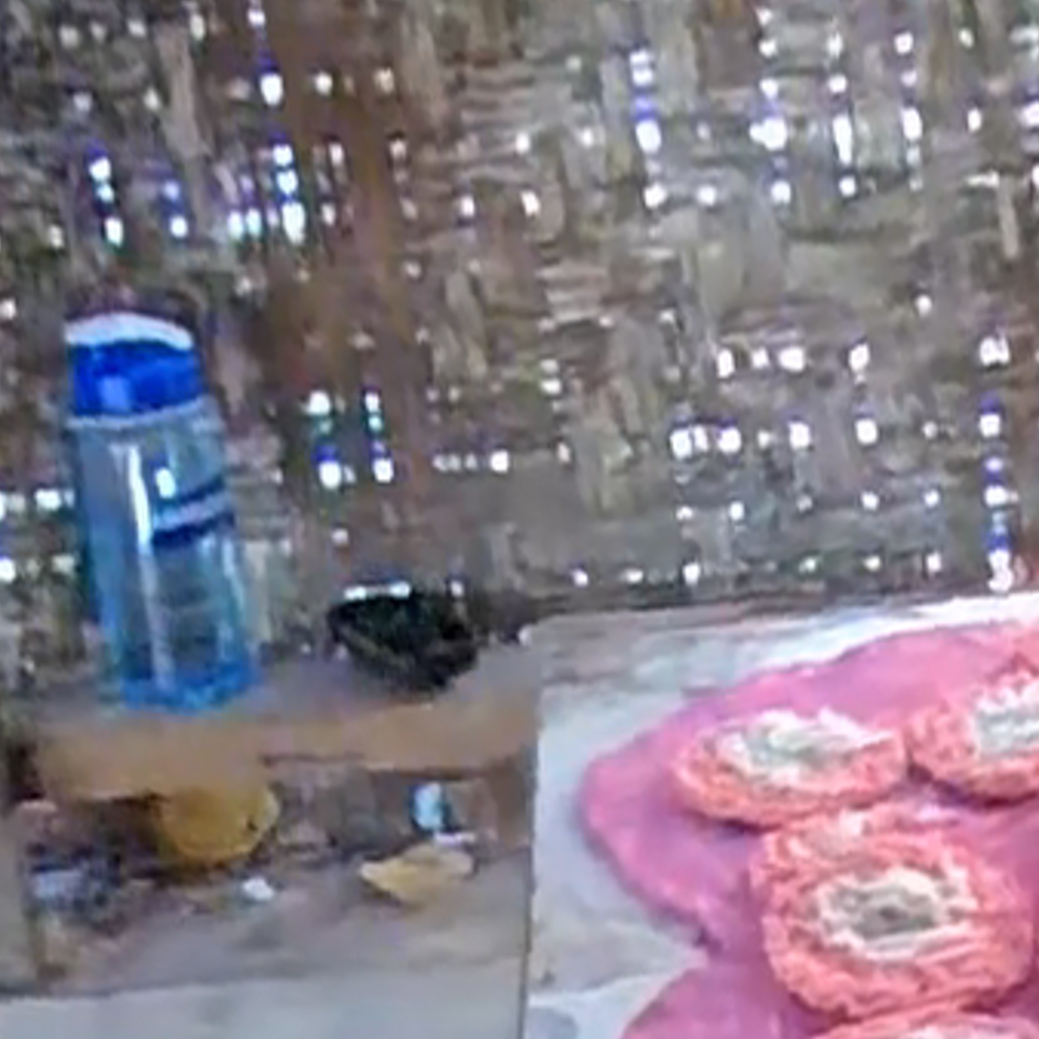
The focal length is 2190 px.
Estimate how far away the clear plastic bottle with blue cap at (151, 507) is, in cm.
116.4
